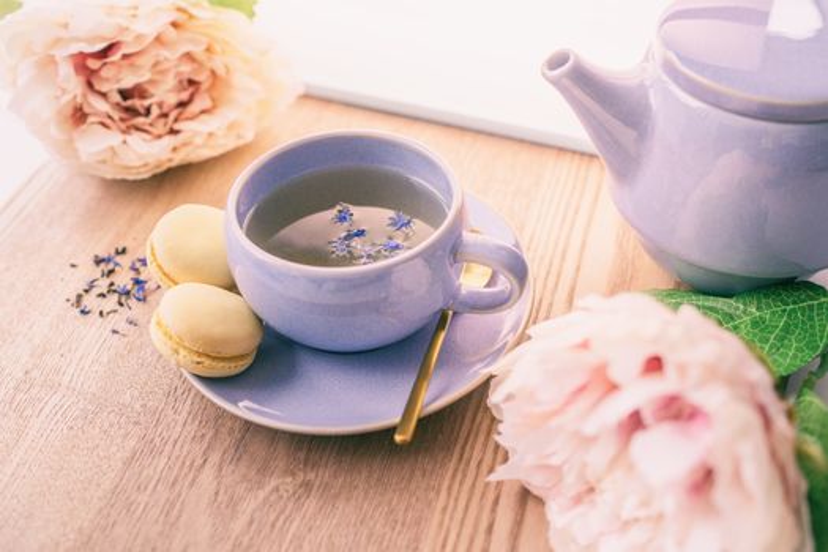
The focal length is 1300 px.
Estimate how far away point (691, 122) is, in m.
0.50
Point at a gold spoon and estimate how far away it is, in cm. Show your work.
Position in the image: (431, 357)
Edge pixels: (396, 442), (475, 264)
Apparent size = sqrt((475 - 396)^2 + (442 - 264)^2) = 195 px
Physical size ≈ 7.8 cm
Depth = focal length * physical size / apparent size = 1300 * 7.8 / 195 = 52.0 cm
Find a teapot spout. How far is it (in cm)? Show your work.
Position in the image: (604, 108)
Edge pixels: (562, 51), (639, 161)
Apparent size = sqrt((639 - 562)^2 + (161 - 51)^2) = 134 px
Physical size ≈ 5.5 cm
Depth = focal length * physical size / apparent size = 1300 * 5.5 / 134 = 53.4 cm
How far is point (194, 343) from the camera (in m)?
0.52
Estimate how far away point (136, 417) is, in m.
0.54
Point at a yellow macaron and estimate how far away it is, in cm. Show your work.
Position in the image: (205, 330)
Edge pixels: (155, 311), (257, 347)
Apparent size = sqrt((257 - 155)^2 + (347 - 311)^2) = 108 px
Physical size ≈ 4.4 cm
Depth = focal length * physical size / apparent size = 1300 * 4.4 / 108 = 53.0 cm
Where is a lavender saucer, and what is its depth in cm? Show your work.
Position in the image: (369, 374)
Edge pixels: (237, 415), (530, 305)
Apparent size = sqrt((530 - 237)^2 + (415 - 305)^2) = 313 px
Physical size ≈ 12.8 cm
Depth = focal length * physical size / apparent size = 1300 * 12.8 / 313 = 53.2 cm
